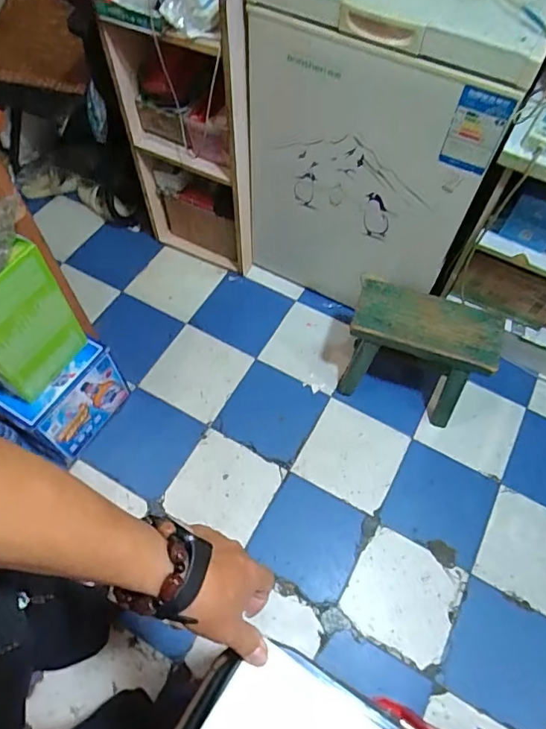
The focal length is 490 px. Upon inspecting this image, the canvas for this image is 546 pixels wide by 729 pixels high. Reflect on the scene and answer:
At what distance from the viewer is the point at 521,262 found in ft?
3.961

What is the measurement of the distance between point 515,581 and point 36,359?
1.183m

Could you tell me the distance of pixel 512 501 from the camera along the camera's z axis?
1.258 metres

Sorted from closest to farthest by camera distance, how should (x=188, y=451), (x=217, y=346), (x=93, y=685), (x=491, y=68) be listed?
(x=491, y=68), (x=93, y=685), (x=188, y=451), (x=217, y=346)

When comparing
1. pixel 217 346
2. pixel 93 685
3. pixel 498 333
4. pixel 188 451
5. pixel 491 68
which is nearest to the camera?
pixel 491 68

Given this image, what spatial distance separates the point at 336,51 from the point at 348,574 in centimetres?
112.7

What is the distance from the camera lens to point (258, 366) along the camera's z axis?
141.4 centimetres

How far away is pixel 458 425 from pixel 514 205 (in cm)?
58.5

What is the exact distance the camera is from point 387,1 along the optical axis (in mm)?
928

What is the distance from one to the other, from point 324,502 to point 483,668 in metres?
0.492

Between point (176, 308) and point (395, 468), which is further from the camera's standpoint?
point (176, 308)

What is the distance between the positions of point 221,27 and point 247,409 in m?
0.879

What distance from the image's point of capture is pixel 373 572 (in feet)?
3.868

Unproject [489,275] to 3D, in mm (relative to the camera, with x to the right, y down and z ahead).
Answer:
(576, -238, 1303)

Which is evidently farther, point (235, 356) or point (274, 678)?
point (235, 356)

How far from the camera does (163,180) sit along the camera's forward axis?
4.665 feet

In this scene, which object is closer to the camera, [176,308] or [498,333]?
[498,333]

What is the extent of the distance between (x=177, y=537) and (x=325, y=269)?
118.2 cm

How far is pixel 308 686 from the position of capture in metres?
1.085

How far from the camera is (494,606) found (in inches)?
45.02

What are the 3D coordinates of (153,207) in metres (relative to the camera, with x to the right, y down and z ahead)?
(-0.373, -0.492, 1.534)

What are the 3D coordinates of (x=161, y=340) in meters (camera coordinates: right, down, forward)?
(-0.328, -0.072, 1.445)

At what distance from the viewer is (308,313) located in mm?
1533
